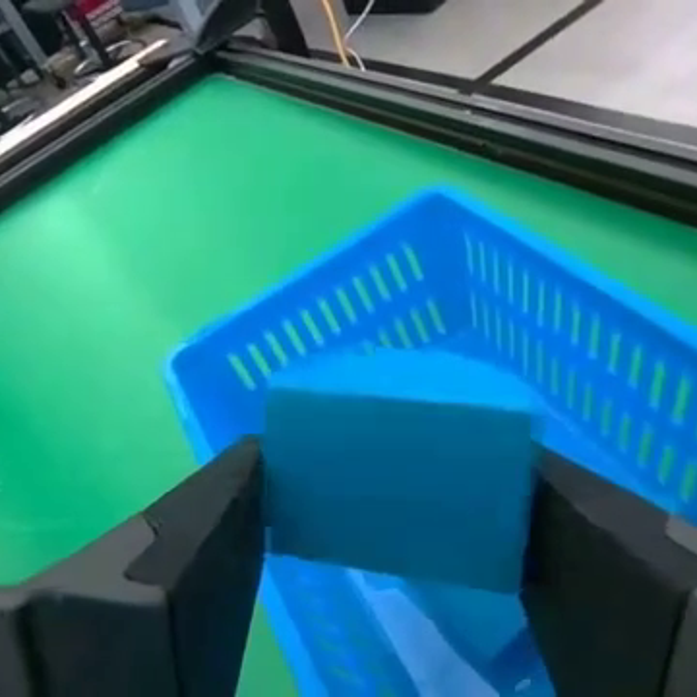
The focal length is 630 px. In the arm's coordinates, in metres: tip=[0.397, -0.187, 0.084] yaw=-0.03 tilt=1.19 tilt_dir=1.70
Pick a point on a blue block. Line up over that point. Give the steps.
Blue block: pixel (401, 486)
Going straight down, the gripper lands at: (377, 458)
Gap right in the image ≈ 0.006 m
Gap up in the image ≈ -0.016 m
Image right, in the arm's axes = (cos(yaw), sin(yaw)) = (cos(-0.03), sin(-0.03)) = (1.000, -0.030)
Image up, in the arm's axes = (-sin(yaw), cos(yaw)) = (0.030, 1.000)
Move = gap right · image right + gap up · image up = 0.006 · (1.000, -0.030) + (-0.016) · (0.030, 1.000) = (0.006, -0.016) m
Target = tip + move = (0.397, -0.187) + (0.006, -0.016) = (0.403, -0.203) m
Length of the move = √(0.006² + (-0.016)²) = 0.017 m
Already lined up (within 0.02 m)? 0.017 < 0.02, so yes
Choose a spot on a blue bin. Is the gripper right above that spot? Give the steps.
Blue bin: pixel (643, 390)
Going straight down, the gripper lands at: (377, 458)
Gap right in the image ≈ 0.058 m
Gap up in the image ≈ 0.042 m
Image right, in the arm's axes = (cos(yaw), sin(yaw)) = (cos(-0.03), sin(-0.03)) = (1.000, -0.030)
Image up, in the arm's axes = (-sin(yaw), cos(yaw)) = (0.030, 1.000)
Move = gap right · image right + gap up · image up = 0.058 · (1.000, -0.030) + 0.042 · (0.030, 1.000) = (0.059, 0.040) m
Target = tip + move = (0.397, -0.187) + (0.059, 0.040) = (0.456, -0.147) m
Length of the move = √(0.059² + 0.040²) = 0.071 m
Lined up (within 0.02 m)? 0.071 ≥ 0.02, so no
